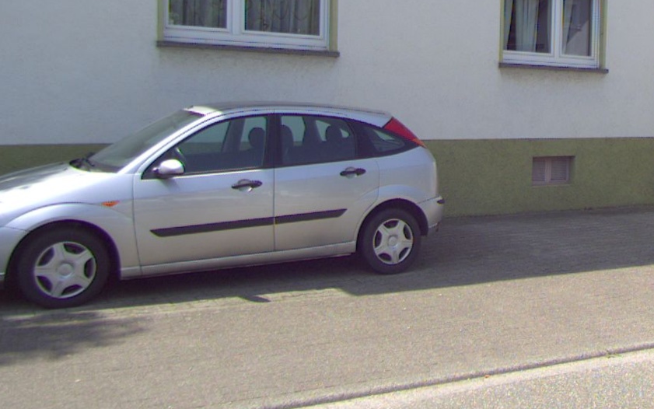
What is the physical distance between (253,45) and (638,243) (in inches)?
184

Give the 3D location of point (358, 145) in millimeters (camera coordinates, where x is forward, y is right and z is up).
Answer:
(6947, 292, 504)

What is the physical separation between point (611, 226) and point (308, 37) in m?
4.27

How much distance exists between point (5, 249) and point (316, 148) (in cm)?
295

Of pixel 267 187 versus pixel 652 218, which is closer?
pixel 267 187

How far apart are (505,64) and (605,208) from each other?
245 centimetres

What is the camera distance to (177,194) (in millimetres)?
6212

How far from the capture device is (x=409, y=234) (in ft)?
23.1

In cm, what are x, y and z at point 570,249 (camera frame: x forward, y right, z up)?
(758, 247, -46)

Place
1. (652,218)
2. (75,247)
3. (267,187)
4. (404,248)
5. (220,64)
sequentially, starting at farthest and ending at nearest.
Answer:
1. (652,218)
2. (220,64)
3. (404,248)
4. (267,187)
5. (75,247)

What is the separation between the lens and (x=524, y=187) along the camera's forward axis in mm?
10330

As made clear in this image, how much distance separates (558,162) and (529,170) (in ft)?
1.81

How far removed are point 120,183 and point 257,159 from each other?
1038mm

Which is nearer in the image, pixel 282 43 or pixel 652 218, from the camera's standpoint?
pixel 282 43

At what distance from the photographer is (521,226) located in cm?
896

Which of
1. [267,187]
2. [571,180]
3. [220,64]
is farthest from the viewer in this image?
[571,180]

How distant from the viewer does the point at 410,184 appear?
700 cm

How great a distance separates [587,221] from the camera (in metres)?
9.35

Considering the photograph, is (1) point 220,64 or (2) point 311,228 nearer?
(2) point 311,228

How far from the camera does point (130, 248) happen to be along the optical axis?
6163 millimetres

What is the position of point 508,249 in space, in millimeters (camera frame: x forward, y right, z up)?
(7601, 1820, -443)

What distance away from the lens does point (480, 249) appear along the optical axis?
7.59m

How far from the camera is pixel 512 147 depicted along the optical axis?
10.2 metres
